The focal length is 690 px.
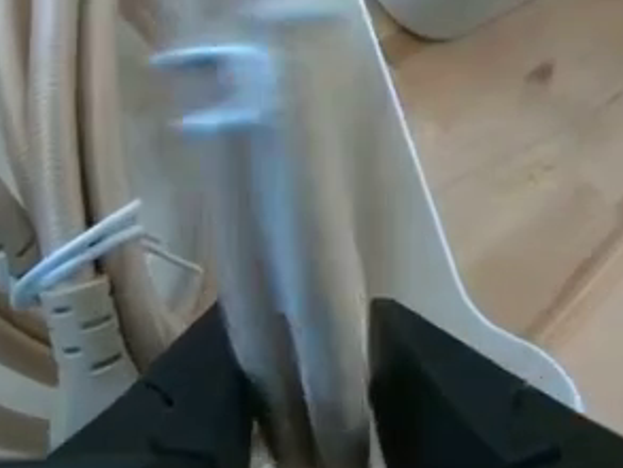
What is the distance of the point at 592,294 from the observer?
246 mm

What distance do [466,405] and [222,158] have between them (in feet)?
0.126

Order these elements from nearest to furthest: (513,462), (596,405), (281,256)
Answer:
(513,462) → (281,256) → (596,405)

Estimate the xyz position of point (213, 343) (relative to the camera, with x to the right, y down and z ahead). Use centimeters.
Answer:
(-1.2, 1.4, 8.6)

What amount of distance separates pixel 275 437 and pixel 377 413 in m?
0.015

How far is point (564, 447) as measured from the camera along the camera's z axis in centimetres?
6.4

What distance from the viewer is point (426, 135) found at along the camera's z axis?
9.59 inches

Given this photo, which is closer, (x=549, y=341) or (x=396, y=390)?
(x=396, y=390)

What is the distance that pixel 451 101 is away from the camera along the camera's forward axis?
0.251 m

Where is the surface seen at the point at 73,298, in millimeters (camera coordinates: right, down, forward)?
(-34, 9, 96)

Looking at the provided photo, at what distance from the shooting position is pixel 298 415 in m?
0.090

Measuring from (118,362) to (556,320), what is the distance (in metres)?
0.176

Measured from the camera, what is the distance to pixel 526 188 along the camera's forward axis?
0.823 ft

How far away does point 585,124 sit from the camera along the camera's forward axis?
270 millimetres

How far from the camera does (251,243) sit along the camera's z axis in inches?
3.29

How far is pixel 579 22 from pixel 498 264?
0.120 metres

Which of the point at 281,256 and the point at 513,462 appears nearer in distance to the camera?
the point at 513,462

